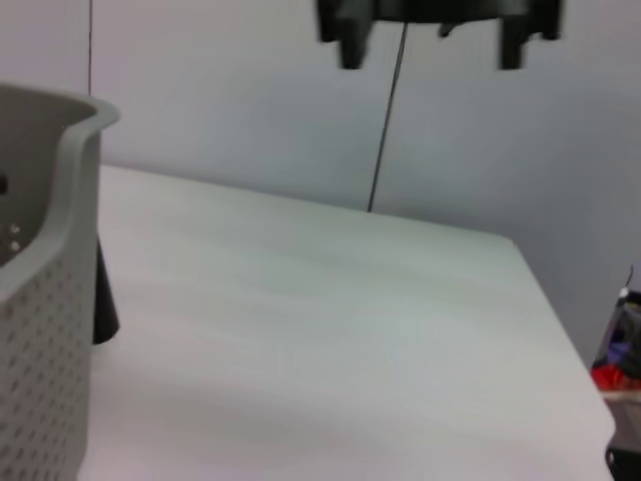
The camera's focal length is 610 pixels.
**Question:** Nearer to camera: pixel (14, 131), or pixel (306, 347)?
**Answer:** pixel (14, 131)

**Question:** Let me check the distance from pixel (386, 299) to pixel (441, 249).
**Answer:** 175 mm

**Question:** Length of the straight line joining pixel (151, 373) and pixel (306, 347)?
**Answer:** 119 mm

**Question:** Which is the more distant of pixel (20, 40) and pixel (151, 373)?
**Answer:** pixel (20, 40)

**Question:** What's the distance to pixel (441, 249) from the camera position?
**Answer:** 717 mm

**Question:** What's the range from the camera to pixel (386, 299)?
**Answer:** 569 mm

**Question:** How far are pixel (14, 131) and pixel (434, 50) from each other?
**Answer:** 566 mm

